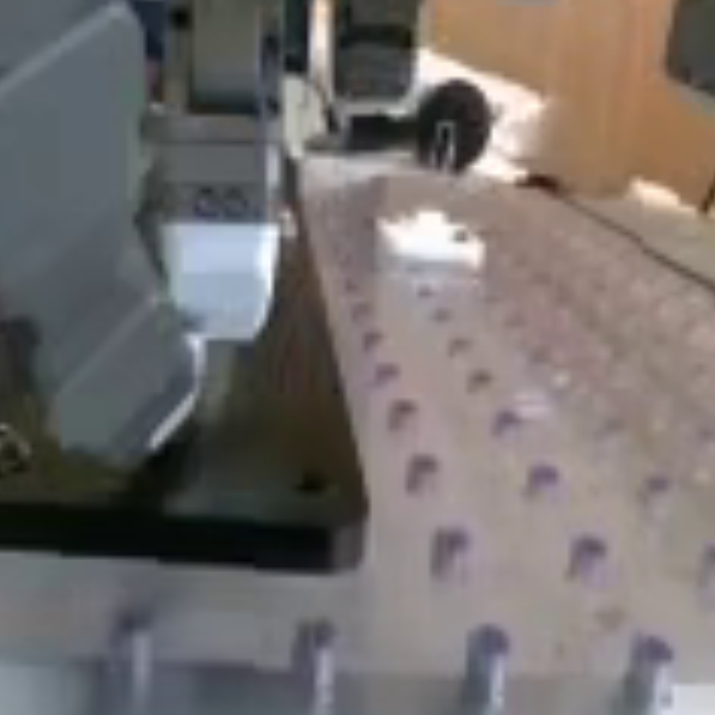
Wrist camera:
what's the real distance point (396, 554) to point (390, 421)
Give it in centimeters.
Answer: ~4.8 cm
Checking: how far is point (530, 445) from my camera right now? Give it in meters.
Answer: ~0.185 m
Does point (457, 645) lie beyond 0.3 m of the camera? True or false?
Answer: false
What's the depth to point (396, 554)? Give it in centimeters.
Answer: ~14.0 cm
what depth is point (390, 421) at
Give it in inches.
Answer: ~7.3 in
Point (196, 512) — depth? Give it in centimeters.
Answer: ~12.7 cm
